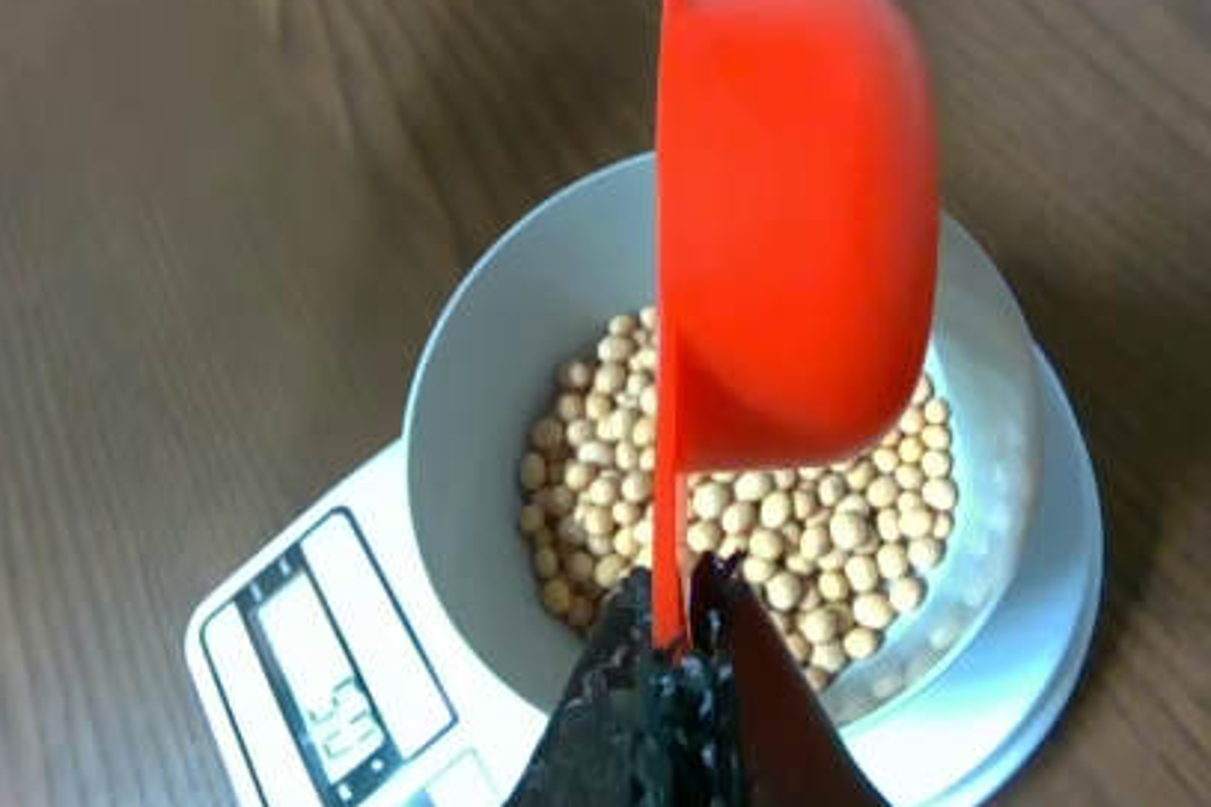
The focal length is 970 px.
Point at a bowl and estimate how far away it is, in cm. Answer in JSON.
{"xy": [566, 272], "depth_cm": 21.7}
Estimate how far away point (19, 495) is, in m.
0.317
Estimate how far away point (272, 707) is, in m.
0.246
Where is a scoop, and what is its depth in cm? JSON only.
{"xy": [798, 195], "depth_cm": 9.5}
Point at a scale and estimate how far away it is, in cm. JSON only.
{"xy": [376, 734], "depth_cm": 23.4}
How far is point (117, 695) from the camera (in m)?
0.277
